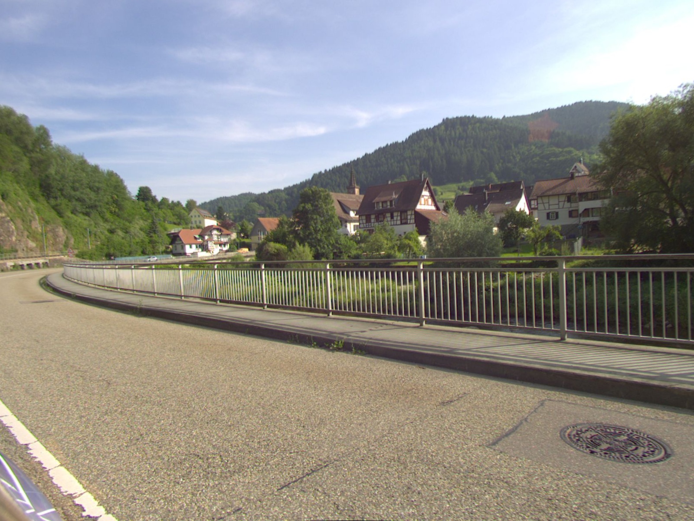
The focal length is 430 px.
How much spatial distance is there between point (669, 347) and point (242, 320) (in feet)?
24.4

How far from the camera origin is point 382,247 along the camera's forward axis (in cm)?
5934

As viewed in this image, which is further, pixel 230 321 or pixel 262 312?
pixel 262 312

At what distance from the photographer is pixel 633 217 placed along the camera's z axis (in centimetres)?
3746

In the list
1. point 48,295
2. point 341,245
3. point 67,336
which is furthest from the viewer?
point 341,245

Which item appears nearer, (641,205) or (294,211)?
(641,205)

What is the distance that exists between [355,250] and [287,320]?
59871 millimetres

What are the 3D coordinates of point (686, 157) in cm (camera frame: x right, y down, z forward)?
(2394, -705, 3011)

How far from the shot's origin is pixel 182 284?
14.2 metres

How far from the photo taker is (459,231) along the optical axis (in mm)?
36903

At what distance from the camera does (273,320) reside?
9.28 meters

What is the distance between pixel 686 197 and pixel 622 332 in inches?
1542

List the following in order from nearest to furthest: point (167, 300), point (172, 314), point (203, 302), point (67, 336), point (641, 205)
point (67, 336), point (172, 314), point (203, 302), point (167, 300), point (641, 205)

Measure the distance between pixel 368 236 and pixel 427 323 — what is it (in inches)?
2552

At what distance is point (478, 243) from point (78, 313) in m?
29.7

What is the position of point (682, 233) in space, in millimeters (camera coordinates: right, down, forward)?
(27609, -2145, 35131)

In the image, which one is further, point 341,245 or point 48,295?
point 341,245

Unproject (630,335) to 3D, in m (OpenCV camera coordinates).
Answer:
(3.73, 0.96, 5.64)

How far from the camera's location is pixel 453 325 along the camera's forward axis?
7.49 meters

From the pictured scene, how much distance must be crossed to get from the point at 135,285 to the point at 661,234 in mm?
38930

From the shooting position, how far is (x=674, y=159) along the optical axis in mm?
30891

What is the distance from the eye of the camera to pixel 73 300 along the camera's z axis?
739 inches

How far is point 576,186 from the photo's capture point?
70511mm
